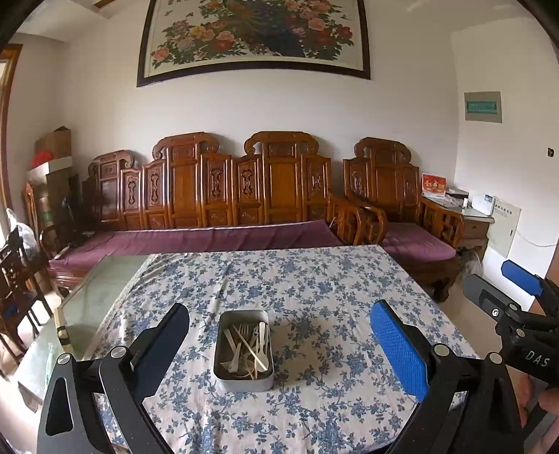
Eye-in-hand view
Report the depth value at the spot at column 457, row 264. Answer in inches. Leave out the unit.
46.0
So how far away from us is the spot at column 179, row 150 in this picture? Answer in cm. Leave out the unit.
147.1
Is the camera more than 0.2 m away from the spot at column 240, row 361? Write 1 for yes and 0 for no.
1
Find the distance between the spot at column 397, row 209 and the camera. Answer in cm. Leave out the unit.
164.1
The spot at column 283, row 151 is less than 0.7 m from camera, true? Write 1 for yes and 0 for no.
0
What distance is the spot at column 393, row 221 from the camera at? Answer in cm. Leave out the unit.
164.4
